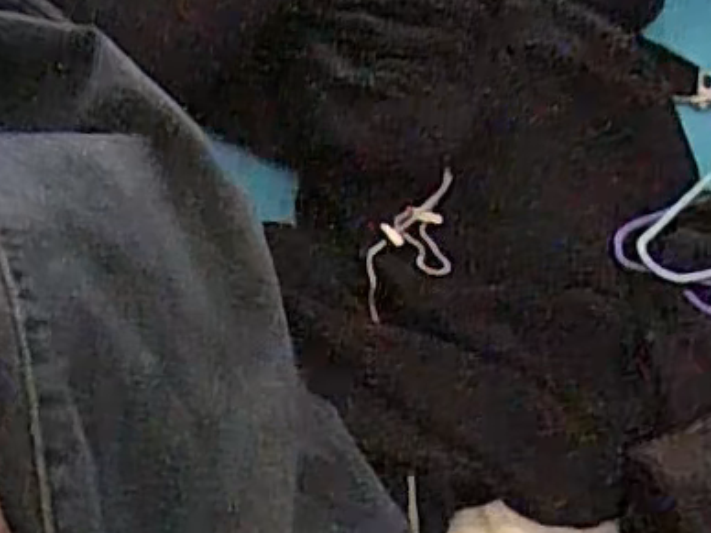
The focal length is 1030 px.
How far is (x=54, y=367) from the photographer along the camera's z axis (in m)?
0.454

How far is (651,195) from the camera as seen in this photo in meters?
0.686

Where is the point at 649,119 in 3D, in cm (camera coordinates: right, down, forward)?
(20.9, -10.6, 76.9)

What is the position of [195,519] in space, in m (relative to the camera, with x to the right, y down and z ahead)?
(-0.074, 0.116, 0.471)

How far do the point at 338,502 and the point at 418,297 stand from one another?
0.503 feet

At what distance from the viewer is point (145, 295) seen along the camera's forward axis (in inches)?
19.67

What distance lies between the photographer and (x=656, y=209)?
0.673 m

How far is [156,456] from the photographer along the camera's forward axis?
471 mm

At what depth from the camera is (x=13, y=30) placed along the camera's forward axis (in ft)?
2.111

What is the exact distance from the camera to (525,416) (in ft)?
1.943

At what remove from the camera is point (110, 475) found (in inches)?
17.88

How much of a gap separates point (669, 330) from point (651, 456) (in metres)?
0.083

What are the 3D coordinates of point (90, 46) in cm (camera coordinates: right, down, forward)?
(-16.8, -13.9, 63.4)

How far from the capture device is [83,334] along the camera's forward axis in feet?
1.548
